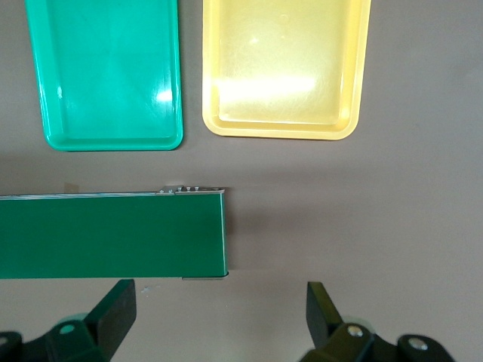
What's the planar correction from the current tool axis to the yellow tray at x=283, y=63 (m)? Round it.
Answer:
To center the yellow tray at x=283, y=63 on the tool axis, the gripper moves 0.08 m right and 0.22 m up.
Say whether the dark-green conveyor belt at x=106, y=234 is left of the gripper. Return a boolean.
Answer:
True
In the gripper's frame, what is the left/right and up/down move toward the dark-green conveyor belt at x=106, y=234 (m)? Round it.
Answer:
The gripper should go 0.22 m left and 0.07 m down.
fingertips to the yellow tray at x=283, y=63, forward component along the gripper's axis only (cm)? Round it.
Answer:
Estimated 37 cm.
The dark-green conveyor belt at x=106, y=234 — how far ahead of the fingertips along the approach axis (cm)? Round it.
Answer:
Roughly 34 cm ahead of the tips.
